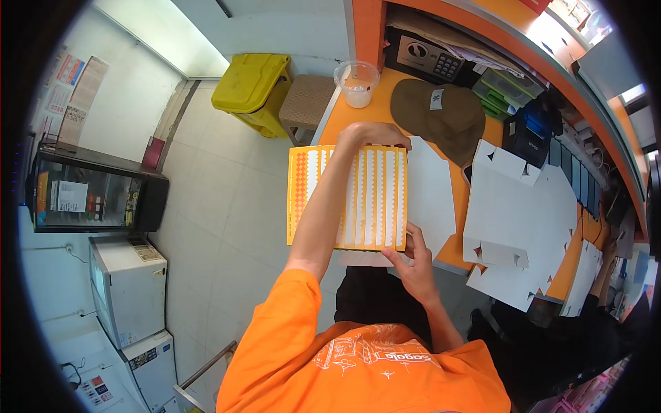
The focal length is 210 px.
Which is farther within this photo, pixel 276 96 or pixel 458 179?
pixel 276 96

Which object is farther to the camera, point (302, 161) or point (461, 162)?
point (461, 162)

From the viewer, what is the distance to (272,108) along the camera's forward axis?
0.98 meters

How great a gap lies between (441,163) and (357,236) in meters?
0.26

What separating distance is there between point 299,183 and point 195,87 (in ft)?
7.55

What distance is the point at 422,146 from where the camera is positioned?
44.0 centimetres

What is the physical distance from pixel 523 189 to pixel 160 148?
2.77 m

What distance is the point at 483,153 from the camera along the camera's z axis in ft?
1.28

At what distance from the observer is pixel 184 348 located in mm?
1446

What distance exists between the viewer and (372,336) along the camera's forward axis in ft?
0.99

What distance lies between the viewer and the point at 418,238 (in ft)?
0.99

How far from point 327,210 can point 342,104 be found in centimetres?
30.4

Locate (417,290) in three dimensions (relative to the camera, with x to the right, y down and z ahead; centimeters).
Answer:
(11.4, 12.9, 29.5)

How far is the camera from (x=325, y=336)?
275mm

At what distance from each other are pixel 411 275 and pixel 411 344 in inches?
5.32

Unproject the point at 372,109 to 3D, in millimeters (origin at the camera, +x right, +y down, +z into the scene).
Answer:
(68, -233, 458)

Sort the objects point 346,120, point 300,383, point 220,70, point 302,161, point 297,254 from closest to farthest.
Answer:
point 300,383 < point 297,254 < point 302,161 < point 346,120 < point 220,70

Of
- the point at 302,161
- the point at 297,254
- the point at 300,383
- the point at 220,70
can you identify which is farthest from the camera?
the point at 220,70

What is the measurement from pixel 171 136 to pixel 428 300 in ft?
8.07

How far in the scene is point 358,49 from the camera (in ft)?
1.18

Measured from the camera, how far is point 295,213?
0.35m

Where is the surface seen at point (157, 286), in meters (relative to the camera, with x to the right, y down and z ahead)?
(-1.803, 0.766, 1.328)

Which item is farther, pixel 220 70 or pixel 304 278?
pixel 220 70
